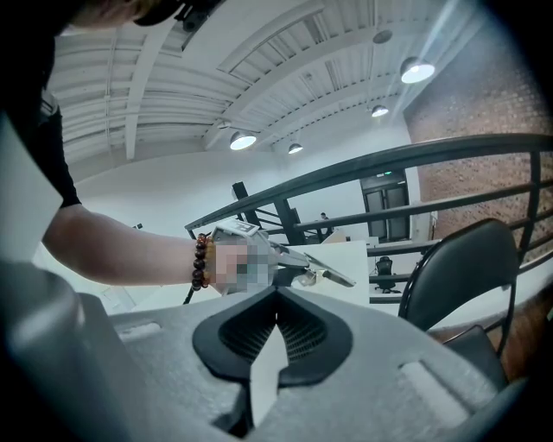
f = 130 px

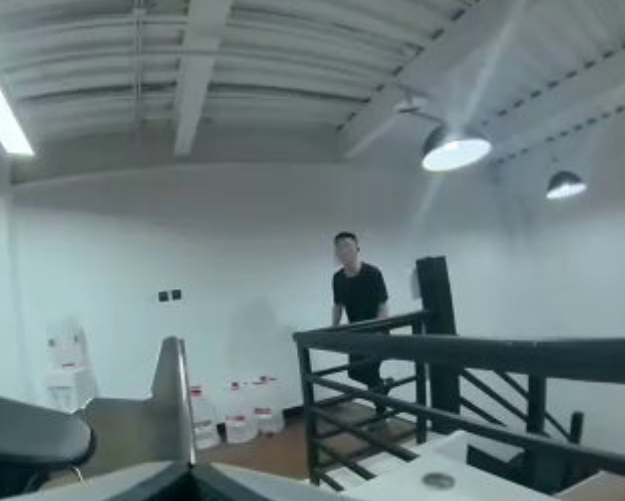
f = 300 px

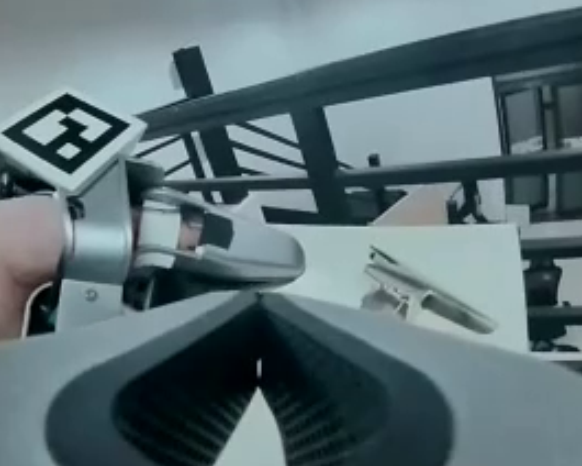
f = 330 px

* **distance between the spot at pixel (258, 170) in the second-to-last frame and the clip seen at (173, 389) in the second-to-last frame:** 319 cm
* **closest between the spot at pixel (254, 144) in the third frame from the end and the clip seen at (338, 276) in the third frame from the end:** the clip seen at (338, 276) in the third frame from the end
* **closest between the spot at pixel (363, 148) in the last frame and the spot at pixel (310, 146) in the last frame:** the spot at pixel (310, 146) in the last frame
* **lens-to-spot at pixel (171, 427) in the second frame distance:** 15 cm
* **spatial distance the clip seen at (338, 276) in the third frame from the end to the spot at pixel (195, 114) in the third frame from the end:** 334 cm
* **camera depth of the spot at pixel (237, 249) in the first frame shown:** 19 cm
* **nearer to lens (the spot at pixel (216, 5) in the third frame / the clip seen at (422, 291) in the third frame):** the clip seen at (422, 291) in the third frame
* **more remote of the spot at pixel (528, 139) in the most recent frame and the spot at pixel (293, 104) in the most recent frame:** the spot at pixel (528, 139) in the most recent frame
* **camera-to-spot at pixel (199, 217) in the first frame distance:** 281 cm
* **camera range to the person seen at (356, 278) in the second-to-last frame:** 252 cm
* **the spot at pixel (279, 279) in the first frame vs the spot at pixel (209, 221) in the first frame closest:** the spot at pixel (279, 279) in the first frame
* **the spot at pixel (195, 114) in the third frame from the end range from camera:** 191 cm
